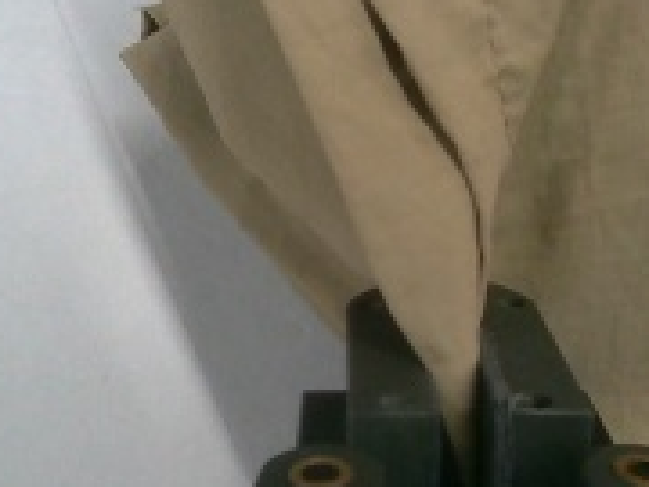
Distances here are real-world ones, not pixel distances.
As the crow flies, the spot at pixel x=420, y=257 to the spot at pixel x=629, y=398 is 3.6 centimetres.
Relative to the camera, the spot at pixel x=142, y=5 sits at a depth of 17.8 centimetres.
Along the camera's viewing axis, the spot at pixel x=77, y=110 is 16.6 centimetres out.
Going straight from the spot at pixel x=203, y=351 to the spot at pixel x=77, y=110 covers 6.0 centimetres.
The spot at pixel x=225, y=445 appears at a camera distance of 13.5 centimetres.
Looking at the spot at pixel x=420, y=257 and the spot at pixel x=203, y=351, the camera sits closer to the spot at pixel x=420, y=257.
